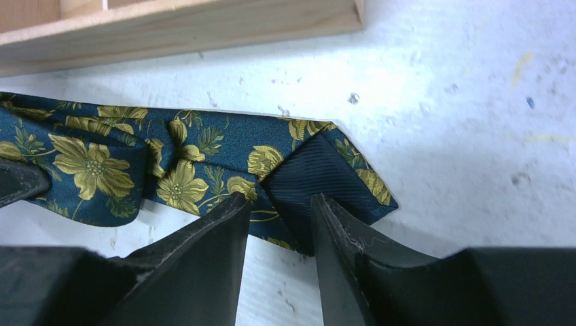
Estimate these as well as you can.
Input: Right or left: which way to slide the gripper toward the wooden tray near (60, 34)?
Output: left
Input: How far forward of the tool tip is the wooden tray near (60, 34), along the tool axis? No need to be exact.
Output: around 7 centimetres
